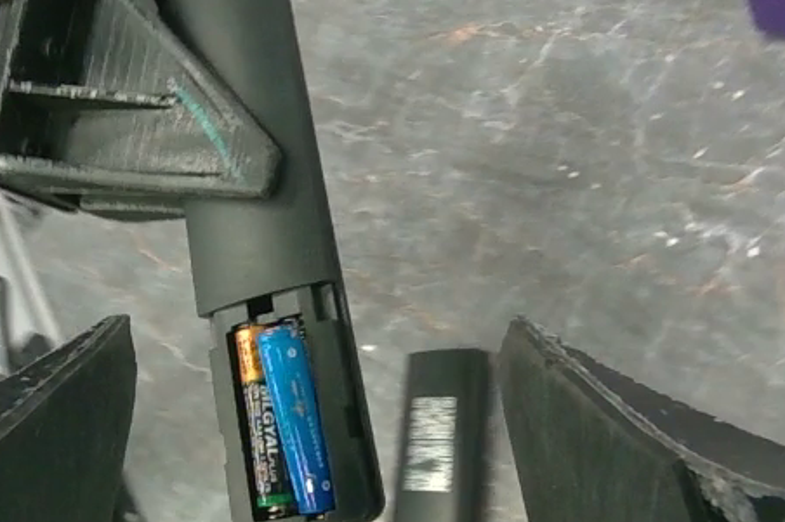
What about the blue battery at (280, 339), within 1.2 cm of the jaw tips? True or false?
false

